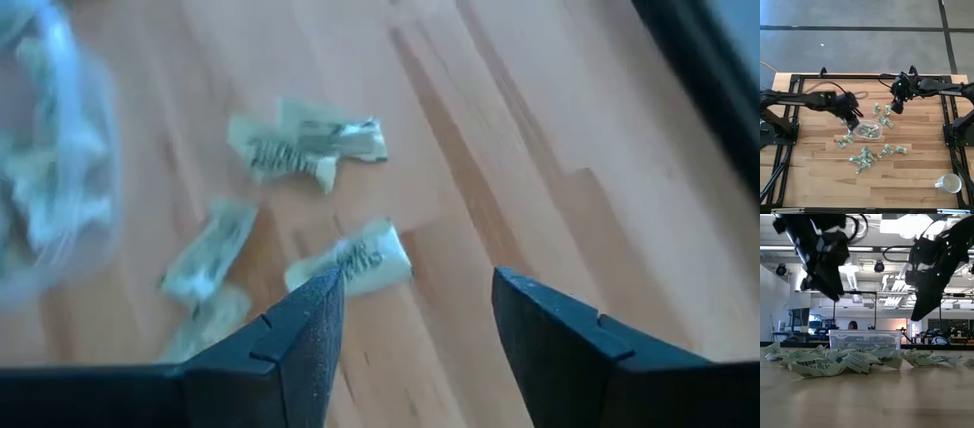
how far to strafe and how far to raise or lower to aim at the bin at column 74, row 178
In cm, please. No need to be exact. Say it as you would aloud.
left: seventeen centimetres and up: zero centimetres

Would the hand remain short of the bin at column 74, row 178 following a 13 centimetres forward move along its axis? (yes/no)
no

